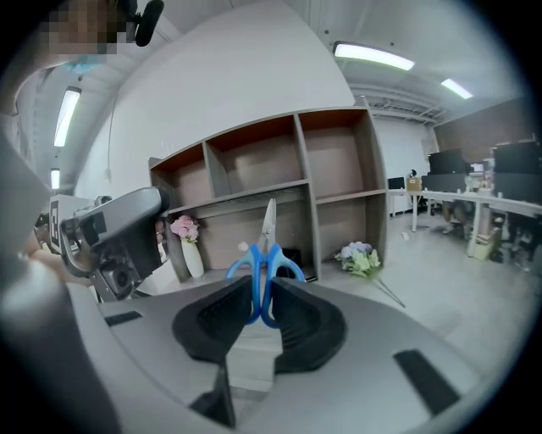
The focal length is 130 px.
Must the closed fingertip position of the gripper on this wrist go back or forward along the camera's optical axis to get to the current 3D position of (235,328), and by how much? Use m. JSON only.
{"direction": "back", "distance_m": 0.029}

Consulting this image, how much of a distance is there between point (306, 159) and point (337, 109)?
20.1 centimetres

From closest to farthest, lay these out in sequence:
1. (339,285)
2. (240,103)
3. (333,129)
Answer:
1. (339,285)
2. (333,129)
3. (240,103)

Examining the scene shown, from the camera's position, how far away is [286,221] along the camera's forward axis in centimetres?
51.3

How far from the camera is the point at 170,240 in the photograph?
0.51 meters

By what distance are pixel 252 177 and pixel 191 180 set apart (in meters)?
0.30

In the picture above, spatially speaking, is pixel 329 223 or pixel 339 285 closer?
pixel 339 285

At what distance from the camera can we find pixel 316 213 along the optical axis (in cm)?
36.1

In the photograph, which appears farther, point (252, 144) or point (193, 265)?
point (193, 265)

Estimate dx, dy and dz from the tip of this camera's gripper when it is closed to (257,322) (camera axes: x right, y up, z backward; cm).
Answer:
(-0.8, -22.7, -17.3)

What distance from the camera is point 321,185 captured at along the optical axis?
18.22 inches

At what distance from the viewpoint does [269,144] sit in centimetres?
46.8

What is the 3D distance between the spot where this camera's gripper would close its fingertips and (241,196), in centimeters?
32.8

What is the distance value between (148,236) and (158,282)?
1.12 m

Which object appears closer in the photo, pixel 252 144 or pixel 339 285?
pixel 339 285

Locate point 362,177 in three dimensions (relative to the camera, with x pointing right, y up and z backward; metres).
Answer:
(0.391, 0.152, -0.424)

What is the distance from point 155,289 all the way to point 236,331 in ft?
4.30

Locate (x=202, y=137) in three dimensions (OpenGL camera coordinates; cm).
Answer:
(-29.1, 37.5, -52.5)

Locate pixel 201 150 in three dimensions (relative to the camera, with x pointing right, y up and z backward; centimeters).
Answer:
(-24.1, 25.3, -43.5)

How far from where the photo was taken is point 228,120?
0.49 m

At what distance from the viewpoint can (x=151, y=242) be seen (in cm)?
11.6

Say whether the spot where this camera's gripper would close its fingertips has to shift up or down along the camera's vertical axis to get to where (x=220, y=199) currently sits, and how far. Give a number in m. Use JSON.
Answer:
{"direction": "up", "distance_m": 0.106}

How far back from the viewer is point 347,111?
0.30m

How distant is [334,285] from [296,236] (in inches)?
9.24

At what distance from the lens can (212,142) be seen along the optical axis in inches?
15.79

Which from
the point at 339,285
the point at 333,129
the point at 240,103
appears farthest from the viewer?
the point at 240,103

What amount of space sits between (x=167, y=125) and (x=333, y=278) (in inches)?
43.63
